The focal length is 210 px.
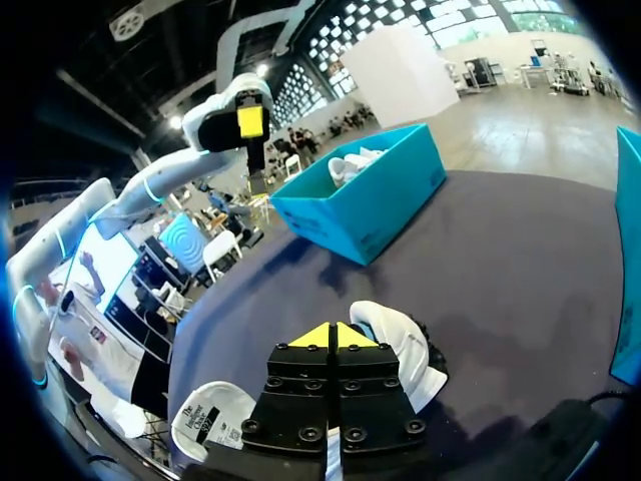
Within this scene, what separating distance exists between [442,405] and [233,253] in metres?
1.99

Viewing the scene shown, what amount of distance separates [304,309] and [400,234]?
21.8cm

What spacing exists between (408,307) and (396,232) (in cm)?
16.0

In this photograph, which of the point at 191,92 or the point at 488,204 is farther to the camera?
the point at 191,92

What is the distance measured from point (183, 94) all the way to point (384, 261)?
23.891 ft

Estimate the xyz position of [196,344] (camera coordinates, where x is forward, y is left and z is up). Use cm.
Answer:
(47.8, 40.8, -28.9)

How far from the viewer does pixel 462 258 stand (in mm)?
258

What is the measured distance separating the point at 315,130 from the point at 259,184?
706.3 cm

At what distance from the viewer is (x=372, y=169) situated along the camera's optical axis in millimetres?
316

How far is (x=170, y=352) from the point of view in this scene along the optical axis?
1996 mm

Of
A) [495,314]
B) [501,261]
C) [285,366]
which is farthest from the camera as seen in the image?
[501,261]

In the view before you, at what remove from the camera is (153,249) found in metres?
3.53

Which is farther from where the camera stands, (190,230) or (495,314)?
(190,230)

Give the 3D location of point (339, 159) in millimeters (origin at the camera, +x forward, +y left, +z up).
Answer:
(572, -13, 250)

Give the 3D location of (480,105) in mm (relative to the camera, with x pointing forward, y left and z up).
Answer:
(3293, -3500, 3383)

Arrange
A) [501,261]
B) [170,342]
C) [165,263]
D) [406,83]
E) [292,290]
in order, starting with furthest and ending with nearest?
[406,83] > [165,263] > [170,342] > [292,290] > [501,261]

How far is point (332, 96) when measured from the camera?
5648 mm

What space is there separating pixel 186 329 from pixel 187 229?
2.58 metres

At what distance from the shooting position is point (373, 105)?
508.4 cm

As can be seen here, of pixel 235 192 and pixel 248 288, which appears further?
pixel 235 192

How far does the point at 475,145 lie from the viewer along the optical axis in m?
2.09

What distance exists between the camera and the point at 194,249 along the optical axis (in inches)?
105.12

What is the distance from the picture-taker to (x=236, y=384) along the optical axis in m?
0.29
